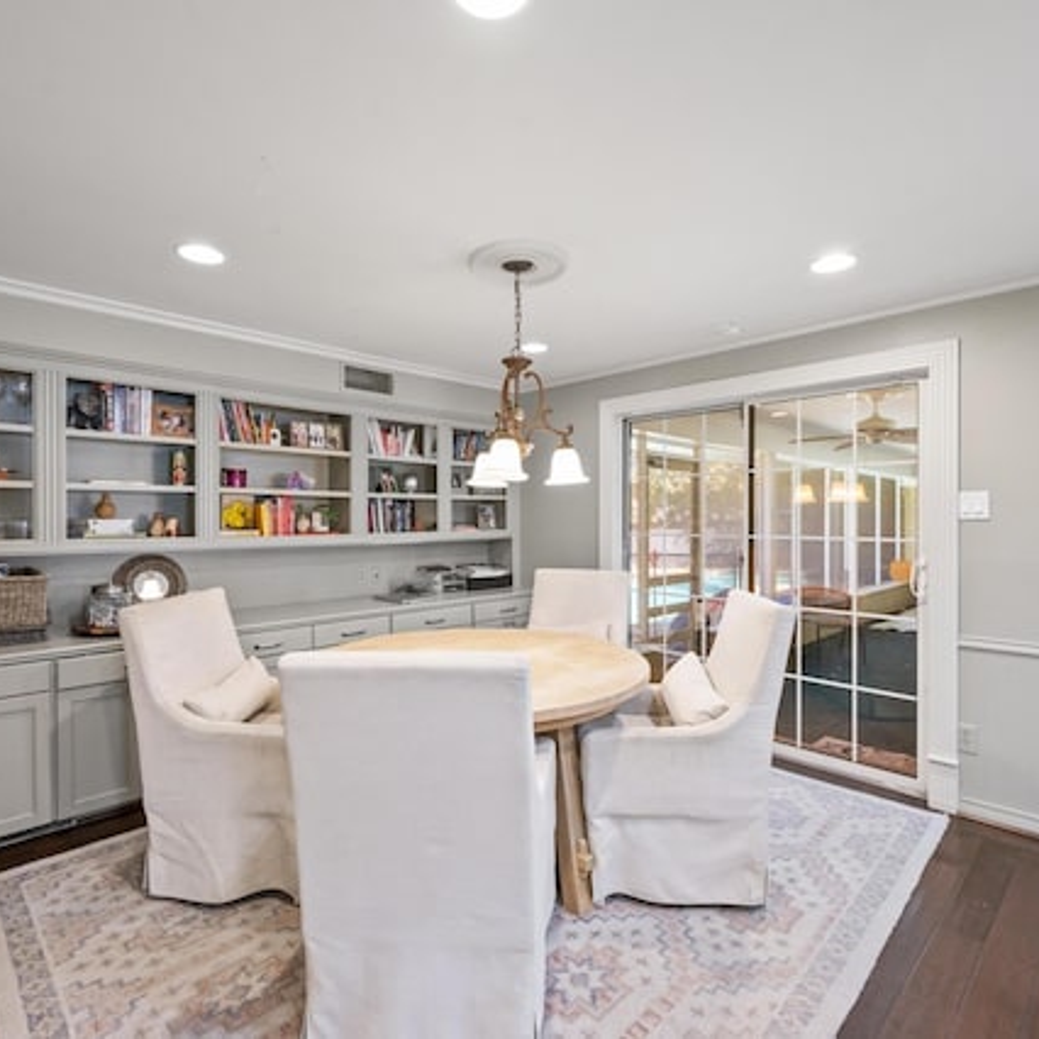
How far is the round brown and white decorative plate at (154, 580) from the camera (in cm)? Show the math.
Opposite edges: (112, 582), (183, 570)
True size ~ 35.5 cm
Size in pixels = sqrt((183 - 112)**2 + (582 - 570)**2) = 72 px
Focal length ~ 670 px
Depth = focal length * true size / size in pixels = 670 * 35.5 / 72 = 330.3 cm
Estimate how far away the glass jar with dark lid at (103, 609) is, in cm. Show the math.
Opposite edges: (106, 583), (106, 635)
True size ~ 23.3 cm
Size in pixels = 635 - 583 = 52 px
Depth = focal length * true size / size in pixels = 670 * 23.3 / 52 = 300.2 cm
